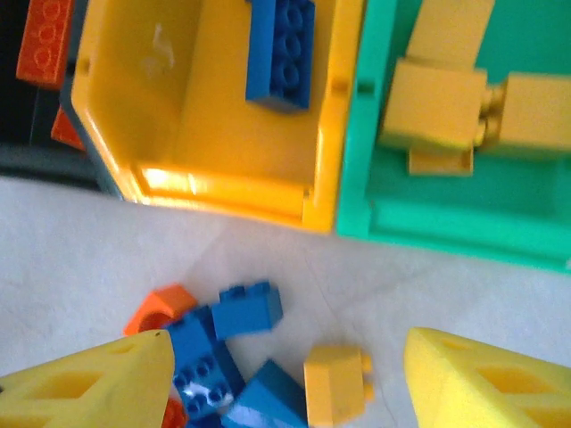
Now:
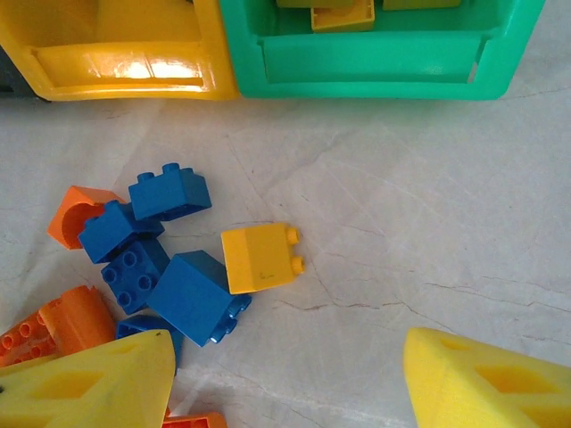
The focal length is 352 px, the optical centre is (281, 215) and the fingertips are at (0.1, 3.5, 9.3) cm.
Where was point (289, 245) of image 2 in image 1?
[364, 374]
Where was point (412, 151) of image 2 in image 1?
[491, 295]
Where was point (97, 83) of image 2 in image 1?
[191, 198]
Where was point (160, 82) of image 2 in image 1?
[257, 208]
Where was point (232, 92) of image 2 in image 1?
[328, 228]
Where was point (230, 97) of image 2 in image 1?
[324, 230]
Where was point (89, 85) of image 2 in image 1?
[182, 198]
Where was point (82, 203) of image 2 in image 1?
[161, 311]
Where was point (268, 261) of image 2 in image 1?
[346, 395]
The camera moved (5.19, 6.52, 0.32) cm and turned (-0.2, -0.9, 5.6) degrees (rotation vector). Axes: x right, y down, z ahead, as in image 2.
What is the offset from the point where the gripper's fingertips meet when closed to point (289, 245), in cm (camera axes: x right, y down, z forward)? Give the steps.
Same point in image 1: (364, 374)
Lens distortion: small
Corrected for the turn = (364, 374) rotated by (0.2, 0.9, -5.6) degrees = (385, 364)
Parallax in y = 364 - 245 = 119 px
Pixels from centre = 364 - 215 = 149 px
Depth = (focal length × move down - pixels from centre × move ahead) / parallax = (352 × 6.52 - 149 × 0.32) / 119 = (2295.04 - 47.68) / 119 = 2247.36 / 119 = 18.9 cm
Right of the camera = (x - centre x) × depth / focal length = (289 - 281) × 18.9 / 352 = 0.4 cm
Down from the camera = (y - centre y) × depth / focal length = (245 - 215) × 18.9 / 352 = 1.6 cm
From the fingertips = (right, down, depth) - fingertips = (0.4, 1.6, 18.9) - (0.1, 3.5, 9.3) = (0.3, -1.9, 9.6) cm
Between the fingers? no
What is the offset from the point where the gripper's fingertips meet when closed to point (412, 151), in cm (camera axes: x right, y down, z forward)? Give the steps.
Same point in image 1: (491, 295)
Lens distortion: small
Corrected for the turn = (491, 295) rotated by (0.2, 0.9, -5.6) degrees = (505, 273)
Parallax in y = 273 - 151 = 122 px
Pixels from centre = 273 - 215 = 58 px
Depth = (focal length × move down - pixels from centre × move ahead) / parallax = (352 × 6.52 - 58 × 0.32) / 122 = (2295.04 - 18.56) / 122 = 2276.48 / 122 = 18.7 cm
Right of the camera = (x - centre x) × depth / focal length = (412 - 281) × 18.7 / 352 = 7.0 cm
Down from the camera = (y - centre y) × depth / focal length = (151 - 215) × 18.7 / 352 = -3.4 cm
From the fingertips = (right, down, depth) - fingertips = (7.0, -3.4, 18.7) - (0.1, 3.5, 9.3) = (6.9, -6.9, 9.4) cm
Between the fingers? no
